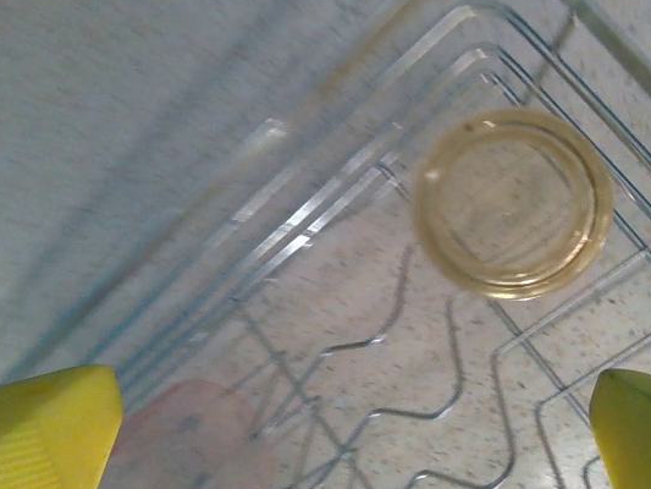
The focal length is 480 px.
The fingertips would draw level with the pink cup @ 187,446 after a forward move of 0.138m.
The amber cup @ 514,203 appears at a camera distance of 0.134m.
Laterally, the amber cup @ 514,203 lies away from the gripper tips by 0.045m right.
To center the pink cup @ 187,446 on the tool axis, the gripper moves 0.107m left and 0.199m down.
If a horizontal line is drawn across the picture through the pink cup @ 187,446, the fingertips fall above it.
